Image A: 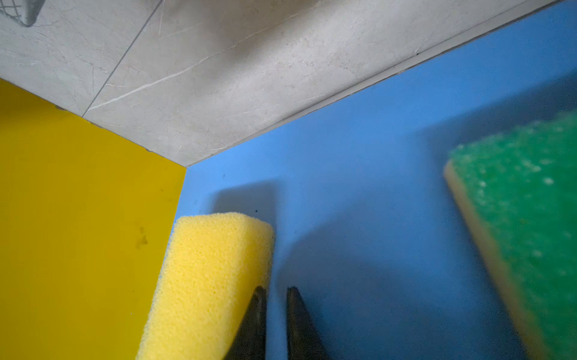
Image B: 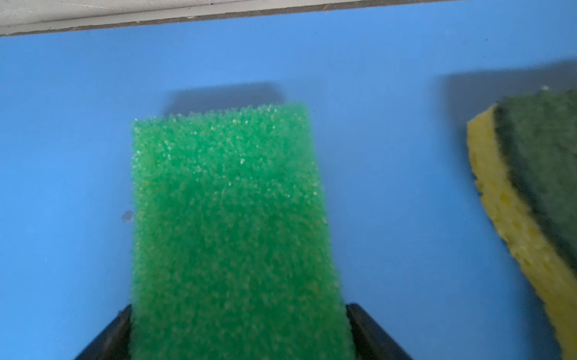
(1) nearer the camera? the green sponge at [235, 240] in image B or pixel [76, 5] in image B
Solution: green sponge at [235, 240] in image B
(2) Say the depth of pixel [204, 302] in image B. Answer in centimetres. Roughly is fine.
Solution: 8
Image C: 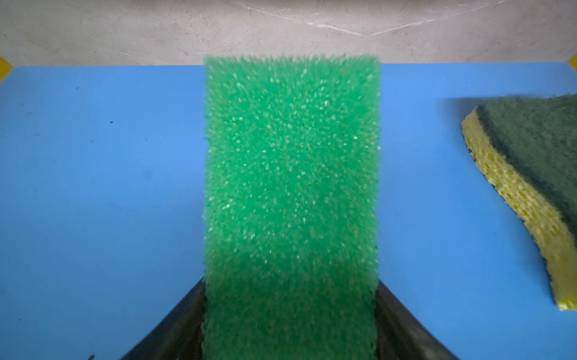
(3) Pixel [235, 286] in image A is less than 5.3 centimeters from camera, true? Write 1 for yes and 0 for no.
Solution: 0
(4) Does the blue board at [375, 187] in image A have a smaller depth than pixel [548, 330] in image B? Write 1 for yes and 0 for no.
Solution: 1
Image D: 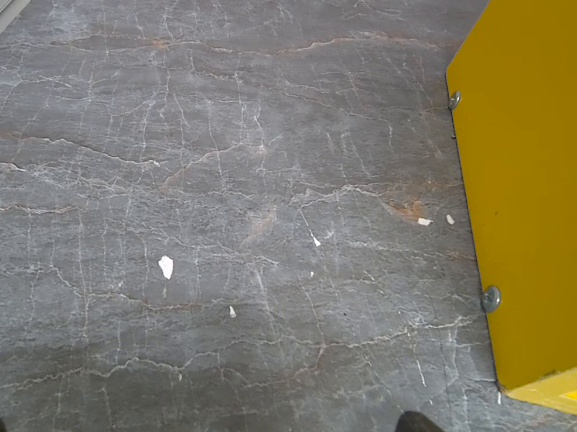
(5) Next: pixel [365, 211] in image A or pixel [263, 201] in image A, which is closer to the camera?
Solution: pixel [365, 211] in image A
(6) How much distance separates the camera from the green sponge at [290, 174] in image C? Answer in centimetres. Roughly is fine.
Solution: 7
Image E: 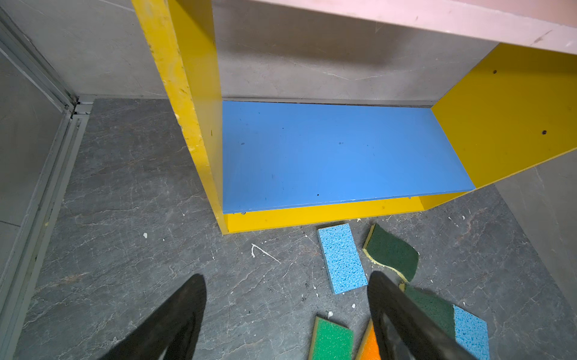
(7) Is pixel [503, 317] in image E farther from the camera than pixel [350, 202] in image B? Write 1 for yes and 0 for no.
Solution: 1
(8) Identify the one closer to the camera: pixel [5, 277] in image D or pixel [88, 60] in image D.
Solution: pixel [5, 277] in image D
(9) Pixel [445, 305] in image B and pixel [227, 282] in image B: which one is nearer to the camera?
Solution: pixel [227, 282] in image B
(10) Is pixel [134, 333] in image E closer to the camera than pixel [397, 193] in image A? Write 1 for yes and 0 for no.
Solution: 1
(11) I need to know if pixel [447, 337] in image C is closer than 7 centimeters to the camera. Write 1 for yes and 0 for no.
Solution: 0
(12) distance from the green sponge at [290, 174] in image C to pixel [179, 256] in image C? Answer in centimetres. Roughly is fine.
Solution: 9
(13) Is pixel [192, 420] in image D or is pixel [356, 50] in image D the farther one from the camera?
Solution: pixel [356, 50] in image D
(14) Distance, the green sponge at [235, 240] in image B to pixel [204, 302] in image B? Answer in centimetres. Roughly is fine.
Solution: 2
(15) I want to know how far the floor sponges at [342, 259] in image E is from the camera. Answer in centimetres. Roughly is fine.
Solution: 42
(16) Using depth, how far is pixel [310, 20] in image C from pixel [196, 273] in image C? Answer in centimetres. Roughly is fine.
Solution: 36
